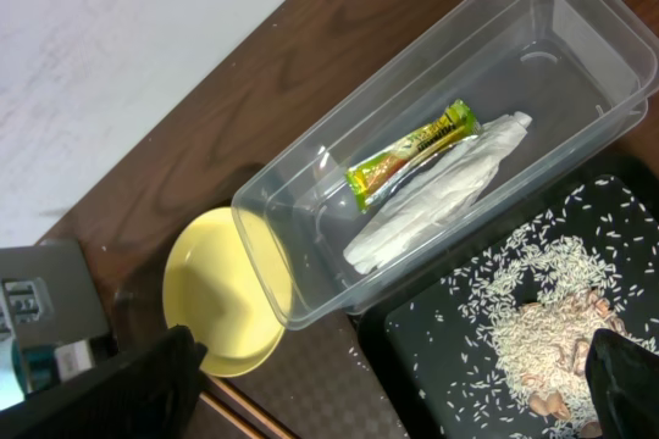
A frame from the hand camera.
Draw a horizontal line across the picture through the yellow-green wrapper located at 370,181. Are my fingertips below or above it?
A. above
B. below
B. below
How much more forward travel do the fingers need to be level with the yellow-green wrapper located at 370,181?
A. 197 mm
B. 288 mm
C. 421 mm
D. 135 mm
B. 288 mm
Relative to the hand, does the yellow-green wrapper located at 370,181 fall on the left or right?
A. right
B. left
B. left
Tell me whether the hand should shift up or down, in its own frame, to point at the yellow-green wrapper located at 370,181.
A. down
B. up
A. down
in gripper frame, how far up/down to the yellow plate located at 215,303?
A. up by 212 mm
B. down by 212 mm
B. down by 212 mm
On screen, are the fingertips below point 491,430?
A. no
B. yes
A. no
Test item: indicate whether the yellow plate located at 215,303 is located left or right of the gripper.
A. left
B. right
A. left
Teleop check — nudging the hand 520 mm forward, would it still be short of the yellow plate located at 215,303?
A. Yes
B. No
B. No
